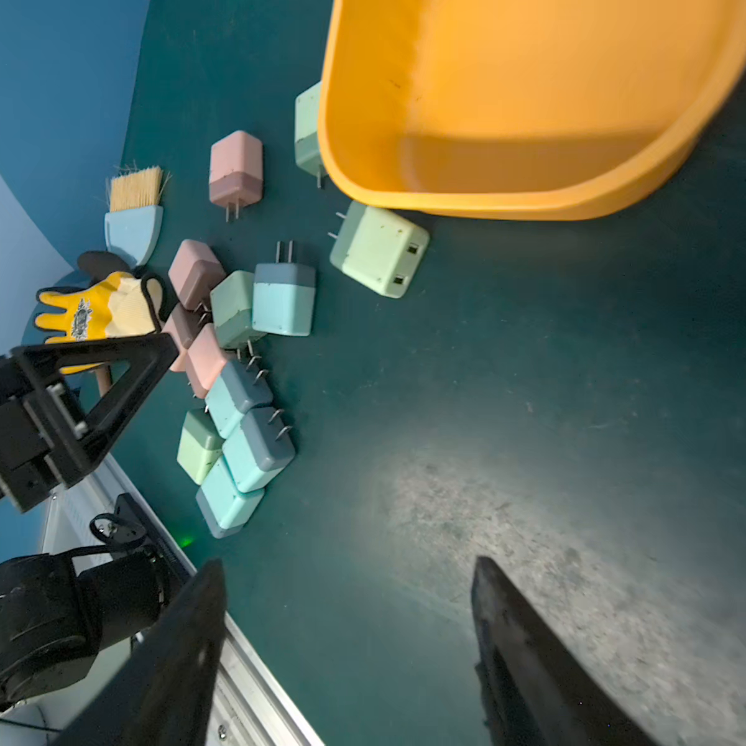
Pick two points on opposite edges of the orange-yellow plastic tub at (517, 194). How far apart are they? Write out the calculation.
True span ≈ 15.8 cm
Edges: (318, 110), (719, 110)
Span in pixels = 719 − 318 = 401 px
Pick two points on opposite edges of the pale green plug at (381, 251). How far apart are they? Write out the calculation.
True span ≈ 5.1 cm
Edges: (339, 231), (417, 268)
Span in pixels = √((417 − 339)² + (268 − 231)²) = 86 px
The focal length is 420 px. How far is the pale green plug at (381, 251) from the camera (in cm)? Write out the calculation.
Distance from the camera = focal length × true span / span in pixels = 420 × 5.1 / 86 = 24.9 cm
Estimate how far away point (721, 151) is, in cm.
16.5
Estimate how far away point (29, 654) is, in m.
0.293
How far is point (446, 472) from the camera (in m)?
0.231
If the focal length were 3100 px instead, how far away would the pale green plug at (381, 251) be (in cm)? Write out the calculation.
Distance from the camera = focal length × true span / span in pixels = 3100 × 5.1 / 86 = 183.8 cm
